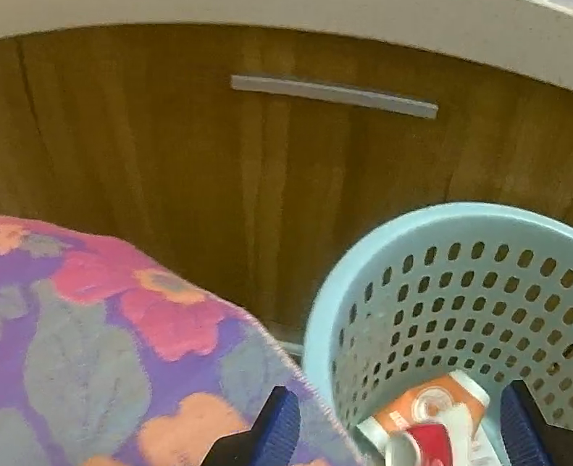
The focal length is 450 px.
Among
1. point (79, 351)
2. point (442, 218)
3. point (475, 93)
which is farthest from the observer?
point (442, 218)

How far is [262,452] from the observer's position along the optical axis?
89 mm

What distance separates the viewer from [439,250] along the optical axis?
0.315 metres

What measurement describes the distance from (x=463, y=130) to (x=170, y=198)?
0.265 metres

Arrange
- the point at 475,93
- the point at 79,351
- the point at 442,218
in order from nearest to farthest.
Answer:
the point at 79,351 → the point at 475,93 → the point at 442,218

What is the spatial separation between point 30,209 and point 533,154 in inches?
21.03

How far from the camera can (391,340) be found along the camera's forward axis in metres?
0.368

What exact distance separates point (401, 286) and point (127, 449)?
0.241 meters

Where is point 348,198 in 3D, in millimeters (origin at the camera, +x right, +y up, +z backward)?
(50, 28, -361)

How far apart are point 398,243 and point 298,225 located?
12.5cm

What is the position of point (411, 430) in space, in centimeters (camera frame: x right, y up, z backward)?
(10.3, -17.1, -34.8)

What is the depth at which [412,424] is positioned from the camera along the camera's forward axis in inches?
14.16

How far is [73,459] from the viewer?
13.2cm

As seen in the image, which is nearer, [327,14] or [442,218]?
[327,14]

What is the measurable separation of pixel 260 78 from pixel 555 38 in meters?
0.192

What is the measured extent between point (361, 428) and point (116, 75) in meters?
0.361

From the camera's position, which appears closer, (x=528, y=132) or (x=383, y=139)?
(x=528, y=132)

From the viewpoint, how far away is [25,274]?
0.191 metres

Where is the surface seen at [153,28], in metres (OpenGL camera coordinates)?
(-0.104, 0.148, -0.293)

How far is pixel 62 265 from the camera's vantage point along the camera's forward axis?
19.5 cm

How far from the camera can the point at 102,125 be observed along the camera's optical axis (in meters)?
0.372

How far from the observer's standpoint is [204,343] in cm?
17.2

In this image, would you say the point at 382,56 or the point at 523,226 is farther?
the point at 523,226
